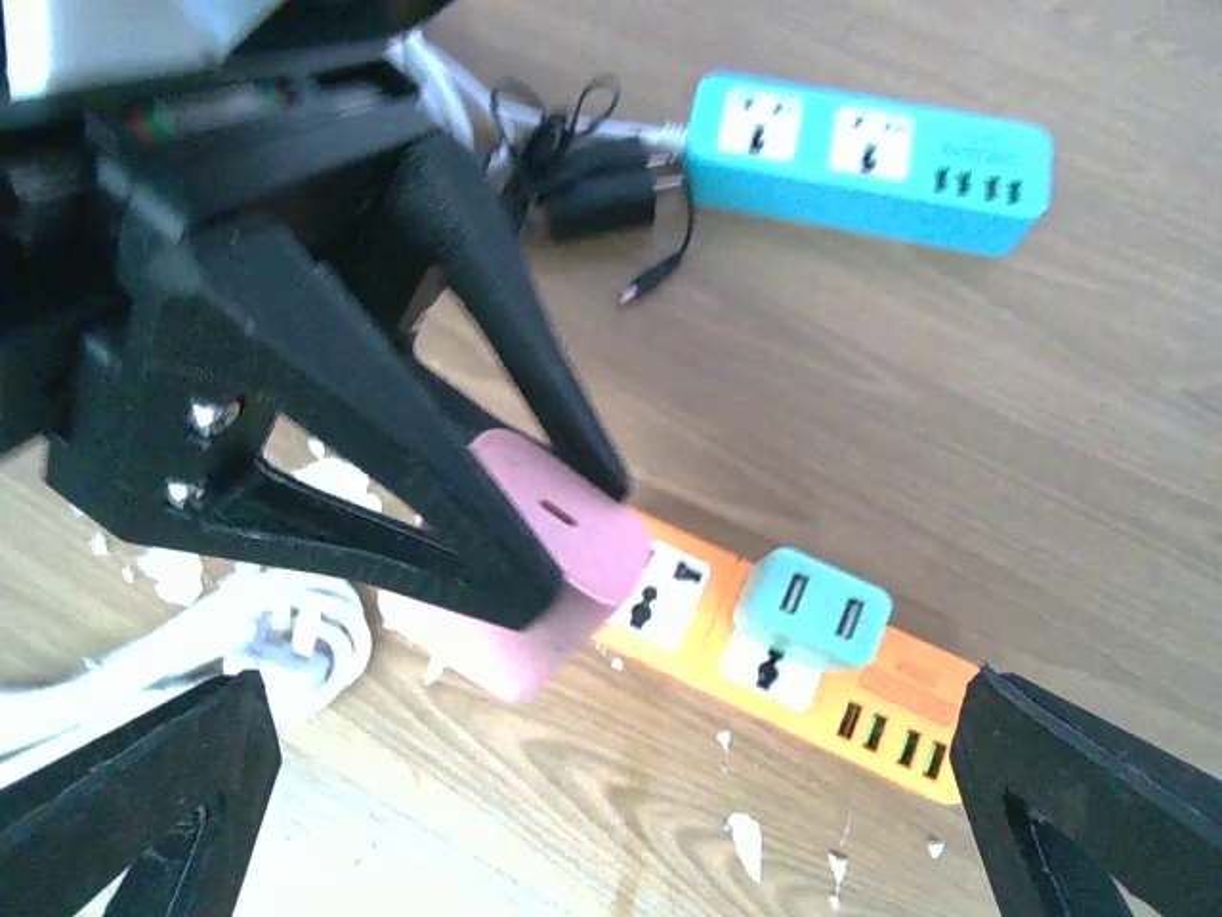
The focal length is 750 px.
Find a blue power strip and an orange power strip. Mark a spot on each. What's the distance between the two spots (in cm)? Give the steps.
Blue power strip: at (783, 151), depth ~ 32.7 cm
Orange power strip: at (884, 715), depth ~ 25.9 cm
Gap across the image ~ 22.6 cm
Depth gap = 32.7 - 25.9 = 6.8 cm
Straight-line distance = sqrt(gap across the image**2 + depth gap**2) = sqrt(22.6**2 + 6.8**2) = 23.6 cm
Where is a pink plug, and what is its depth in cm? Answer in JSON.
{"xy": [596, 539], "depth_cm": 14.5}
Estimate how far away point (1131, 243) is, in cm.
34.7
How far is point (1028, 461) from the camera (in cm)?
31.8
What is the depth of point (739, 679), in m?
0.263
